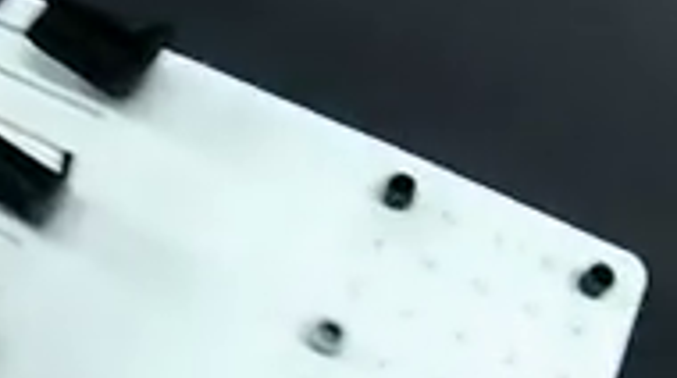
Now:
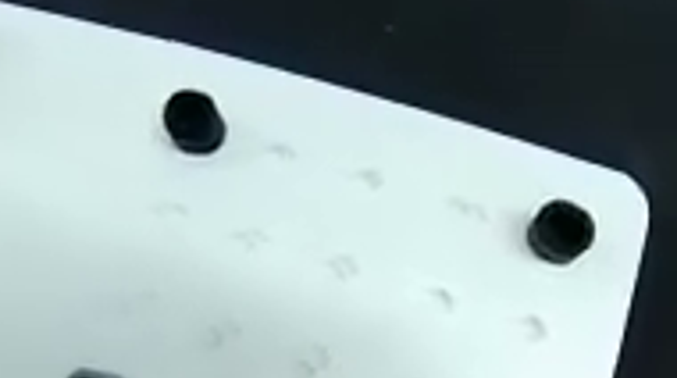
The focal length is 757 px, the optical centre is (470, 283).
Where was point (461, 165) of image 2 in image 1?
[550, 241]
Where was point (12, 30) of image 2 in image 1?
[270, 107]
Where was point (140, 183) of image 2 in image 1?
[361, 221]
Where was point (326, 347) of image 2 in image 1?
[464, 328]
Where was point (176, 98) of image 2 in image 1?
[395, 177]
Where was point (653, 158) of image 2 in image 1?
[651, 250]
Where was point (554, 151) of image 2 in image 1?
[595, 239]
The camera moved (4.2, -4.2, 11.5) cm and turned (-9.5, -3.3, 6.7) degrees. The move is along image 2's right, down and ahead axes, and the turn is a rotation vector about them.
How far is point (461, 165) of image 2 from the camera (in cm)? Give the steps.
Match in image 1: (550, 241)
Lens distortion: small
Without the rotation = (550, 241) rotated by (9.5, 3.3, -6.7) degrees = (584, 100)
Shift in x = 584 − 461 = 123 px
Pixels from centre = 584 − 470 = 114 px
Depth = (focal length × move right − pixels from centre × move ahead) ÷ shift = (757 × 4.2 − 114 × 11.5) ÷ 123 = (3179.4 − 1311) ÷ 123 = 1868.4 ÷ 123 = 15.2 cm
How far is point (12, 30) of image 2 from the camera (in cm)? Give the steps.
Match in image 1: (270, 107)
Lens distortion: too large to triangulate
Estimated depth ≈ 15.5 cm
